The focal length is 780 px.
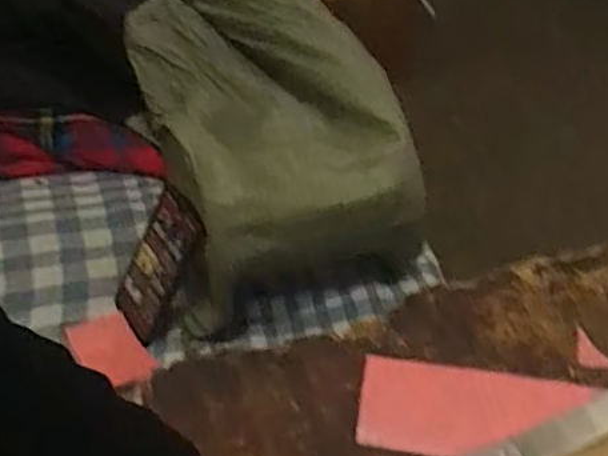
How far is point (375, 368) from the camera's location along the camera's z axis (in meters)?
0.567

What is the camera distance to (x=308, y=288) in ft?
2.811

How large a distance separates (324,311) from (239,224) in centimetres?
16.7

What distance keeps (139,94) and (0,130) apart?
209 millimetres

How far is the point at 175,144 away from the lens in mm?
812

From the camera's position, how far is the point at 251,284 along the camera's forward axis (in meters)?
0.819

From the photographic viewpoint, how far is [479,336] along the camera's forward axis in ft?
1.945

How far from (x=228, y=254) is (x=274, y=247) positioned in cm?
4.5

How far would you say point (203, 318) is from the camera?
843 mm

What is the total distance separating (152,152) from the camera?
1022 mm

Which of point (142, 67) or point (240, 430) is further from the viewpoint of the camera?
point (142, 67)

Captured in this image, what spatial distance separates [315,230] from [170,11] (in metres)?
0.364

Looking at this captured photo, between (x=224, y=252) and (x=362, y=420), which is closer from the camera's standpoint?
(x=362, y=420)

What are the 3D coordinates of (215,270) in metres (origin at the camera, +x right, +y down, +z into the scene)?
(-0.091, 0.043, 0.798)

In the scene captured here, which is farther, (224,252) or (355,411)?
(224,252)

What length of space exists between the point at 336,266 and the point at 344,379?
298mm

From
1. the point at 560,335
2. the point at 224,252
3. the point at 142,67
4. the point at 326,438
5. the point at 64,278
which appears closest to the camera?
the point at 326,438

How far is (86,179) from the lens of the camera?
1022 mm

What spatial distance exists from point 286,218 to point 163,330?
214 millimetres

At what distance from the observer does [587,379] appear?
1.862 ft

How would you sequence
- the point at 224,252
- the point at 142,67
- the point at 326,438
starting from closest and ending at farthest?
the point at 326,438 → the point at 224,252 → the point at 142,67

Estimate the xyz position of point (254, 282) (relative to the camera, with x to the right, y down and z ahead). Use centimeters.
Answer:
(-5.2, 5.7, 81.5)

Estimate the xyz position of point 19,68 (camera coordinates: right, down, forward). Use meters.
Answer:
(-0.400, -0.224, 1.100)
